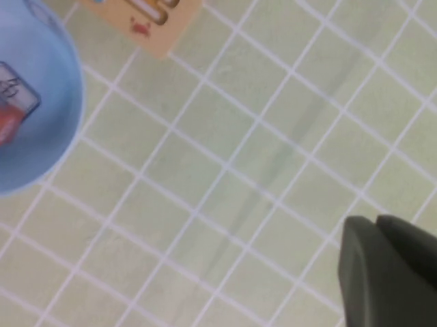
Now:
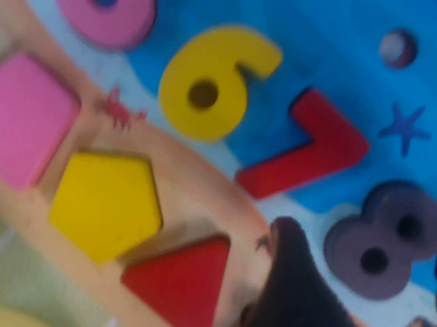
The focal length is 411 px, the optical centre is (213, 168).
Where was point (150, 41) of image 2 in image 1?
out of view
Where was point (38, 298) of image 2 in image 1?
out of view
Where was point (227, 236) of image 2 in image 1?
out of view
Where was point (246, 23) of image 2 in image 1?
out of view
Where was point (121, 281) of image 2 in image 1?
out of view
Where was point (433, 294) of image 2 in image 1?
out of view
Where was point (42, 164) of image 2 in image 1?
out of view
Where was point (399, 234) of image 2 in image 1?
out of view
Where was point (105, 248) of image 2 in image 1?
out of view
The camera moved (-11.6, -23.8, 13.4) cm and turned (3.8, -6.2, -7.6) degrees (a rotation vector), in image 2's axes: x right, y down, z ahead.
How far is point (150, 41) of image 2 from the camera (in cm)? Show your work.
Same point in image 1: out of view, so can't triangulate
Estimated depth ≈ 13.9 cm
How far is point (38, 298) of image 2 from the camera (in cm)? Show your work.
Same point in image 1: out of view, so can't triangulate
Estimated depth ≈ 14.7 cm
